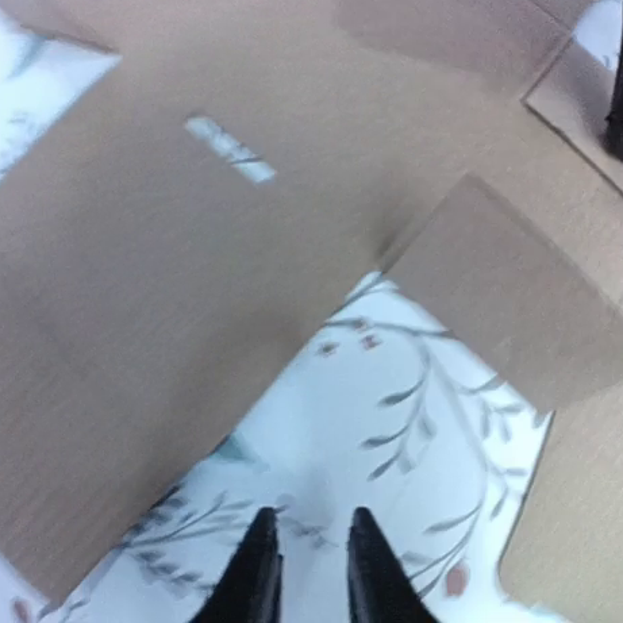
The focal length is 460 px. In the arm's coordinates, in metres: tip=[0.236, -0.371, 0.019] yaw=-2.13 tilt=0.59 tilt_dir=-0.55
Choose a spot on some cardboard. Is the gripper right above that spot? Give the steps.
Cardboard: pixel (570, 99)
Going straight down, the gripper lands at: (316, 512)
Error right in the picture ≈ 0.078 m
Error up in the picture ≈ 0.115 m
Picture right, in the arm's axes = (cos(yaw), sin(yaw)) = (cos(-2.13), sin(-2.13)) = (-0.531, -0.848)
Picture up, in the arm's axes = (-sin(yaw), cos(yaw)) = (0.848, -0.531)
Move = error right · picture right + error up · picture up = 0.078 · (-0.531, -0.848) + 0.115 · (0.848, -0.531) = (0.056, -0.127) m
New position = tip + move = (0.236, -0.371) + (0.056, -0.127) = (0.292, -0.498) m
Length of the move = √(0.056² + (-0.127)²) = 0.139 m
Lined up (within 0.02 m)? 0.139 ≥ 0.02, so no
